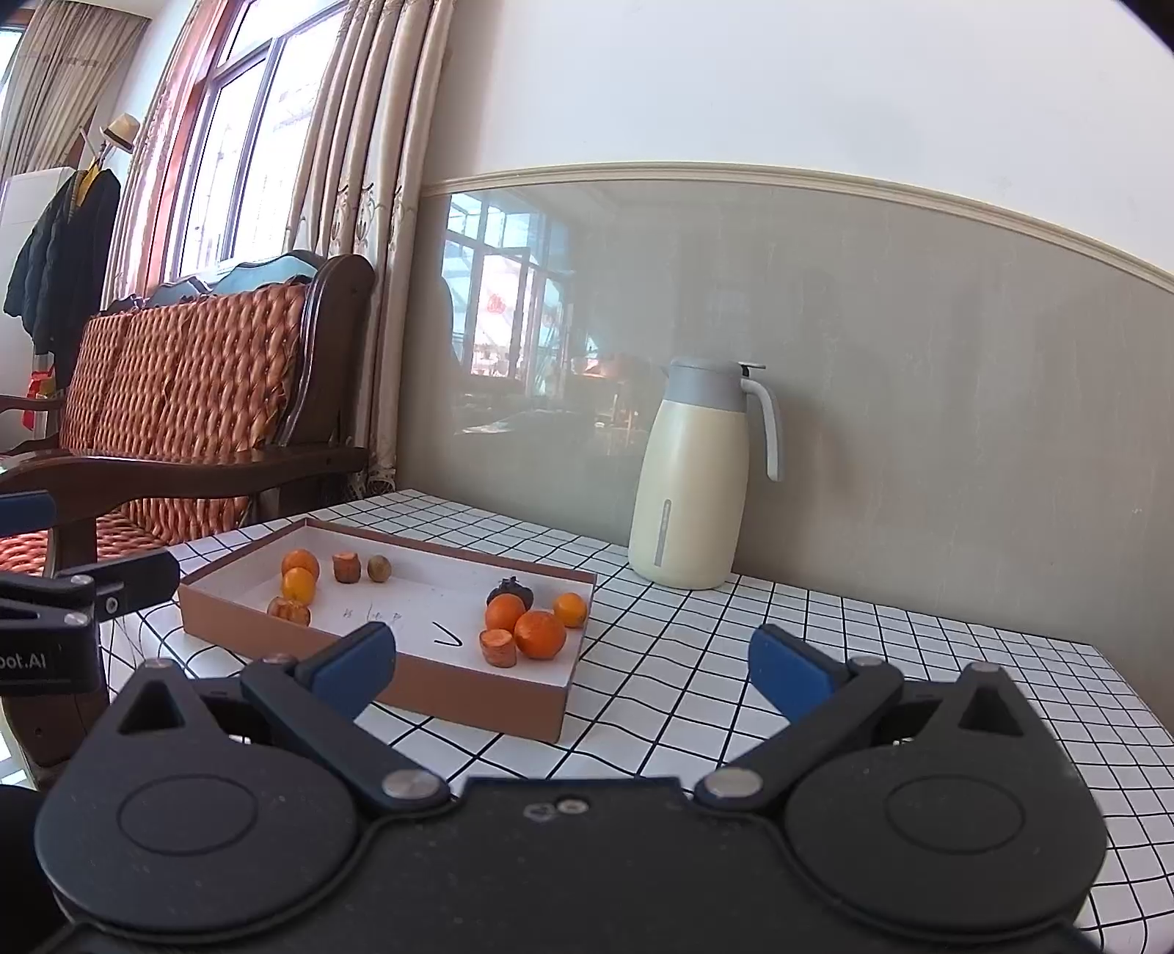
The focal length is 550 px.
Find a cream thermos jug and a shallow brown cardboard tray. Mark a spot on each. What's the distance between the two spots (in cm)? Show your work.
Cream thermos jug: at (700, 478), depth ≈ 60.8 cm
Shallow brown cardboard tray: at (443, 691), depth ≈ 33.8 cm
Difference across the image ≈ 27.4 cm
Depth difference = 60.8 − 33.8 = 27.0 cm
Distance = √(difference across the image² + depth difference²) = √(27.4² + 27.0²) = 38.5 cm
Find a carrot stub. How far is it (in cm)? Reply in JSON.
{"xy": [499, 646], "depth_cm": 41.6}
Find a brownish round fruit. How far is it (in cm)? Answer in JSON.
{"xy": [380, 567], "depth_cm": 53.1}
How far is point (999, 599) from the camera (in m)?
0.578
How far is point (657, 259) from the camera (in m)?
0.727
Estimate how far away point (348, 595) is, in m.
0.498
